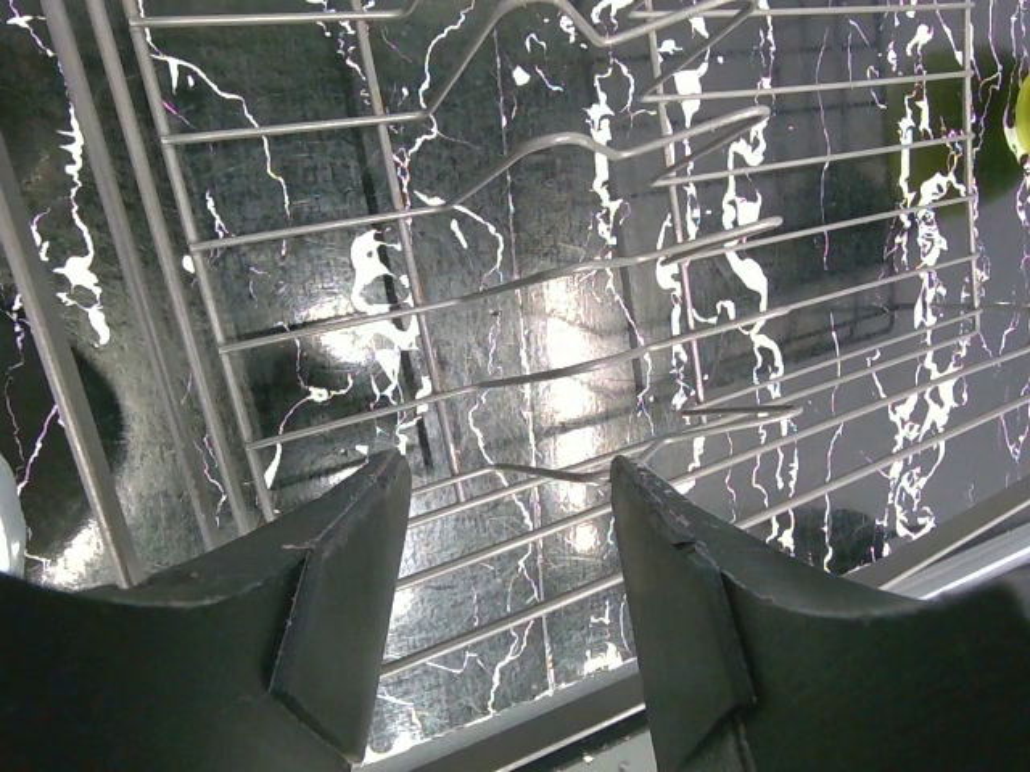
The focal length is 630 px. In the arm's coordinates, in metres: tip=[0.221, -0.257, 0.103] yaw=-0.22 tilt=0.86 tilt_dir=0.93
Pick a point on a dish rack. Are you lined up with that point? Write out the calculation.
Dish rack: pixel (903, 312)
Spot straight below the gripper: (404, 420)
Gap right in the picture ≈ 0.280 m
Gap up in the picture ≈ 0.046 m
Picture right, in the arm's axes = (cos(yaw), sin(yaw)) = (cos(-0.22), sin(-0.22)) = (0.976, -0.218)
Picture up, in the arm's axes = (-sin(yaw), cos(yaw)) = (0.218, 0.976)
Move = gap right × picture right + gap up × picture up = 0.280 × (0.976, -0.218) + 0.046 × (0.218, 0.976) = (0.283, -0.016) m
New position = tip + move = (0.221, -0.257) + (0.283, -0.016) = (0.504, -0.273) m
Length of the move = √(0.283² + (-0.016)²) = 0.283 m
Lined up (within 0.02 m)? 0.283 ≥ 0.02, so no
